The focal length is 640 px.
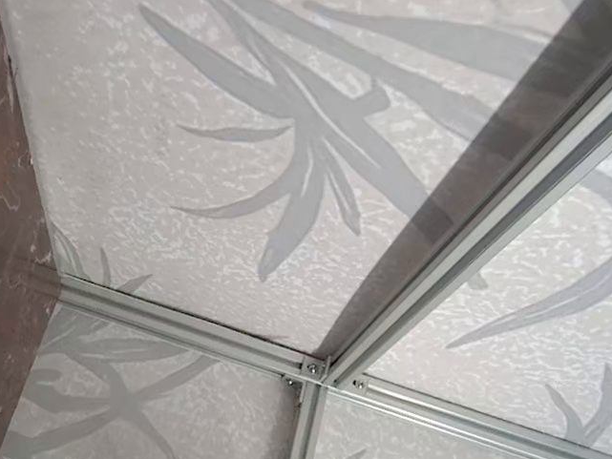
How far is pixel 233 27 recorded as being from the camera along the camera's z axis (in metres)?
0.472

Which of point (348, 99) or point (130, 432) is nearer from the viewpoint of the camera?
point (348, 99)

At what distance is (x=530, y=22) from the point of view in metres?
0.441

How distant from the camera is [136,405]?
0.818 metres

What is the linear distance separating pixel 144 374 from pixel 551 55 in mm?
595

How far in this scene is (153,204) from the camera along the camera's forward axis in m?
0.671

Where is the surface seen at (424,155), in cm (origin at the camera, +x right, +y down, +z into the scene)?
(8.3, -4.9, 54.6)

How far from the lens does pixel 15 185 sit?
1.737ft

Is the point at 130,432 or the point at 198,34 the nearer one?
the point at 198,34

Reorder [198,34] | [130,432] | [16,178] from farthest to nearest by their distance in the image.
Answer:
[130,432] → [16,178] → [198,34]

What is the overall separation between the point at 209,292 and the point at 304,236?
0.635ft

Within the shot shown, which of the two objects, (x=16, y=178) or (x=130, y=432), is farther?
(x=130, y=432)

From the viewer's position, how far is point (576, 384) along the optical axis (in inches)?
31.24

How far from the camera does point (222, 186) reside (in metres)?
0.626

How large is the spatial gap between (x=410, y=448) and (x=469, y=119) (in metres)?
0.518

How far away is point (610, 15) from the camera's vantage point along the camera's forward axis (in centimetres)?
43.0

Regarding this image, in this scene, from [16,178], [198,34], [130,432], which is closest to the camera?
[198,34]

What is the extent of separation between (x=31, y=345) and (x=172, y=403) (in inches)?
8.55

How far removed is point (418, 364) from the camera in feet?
2.779

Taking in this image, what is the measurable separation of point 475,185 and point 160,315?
0.458 m

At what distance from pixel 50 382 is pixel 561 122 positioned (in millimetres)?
646

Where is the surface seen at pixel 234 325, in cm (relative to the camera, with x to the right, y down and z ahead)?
(-10.2, 12.5, 87.6)

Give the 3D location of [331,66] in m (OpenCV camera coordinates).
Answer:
(0.011, -0.103, 0.490)
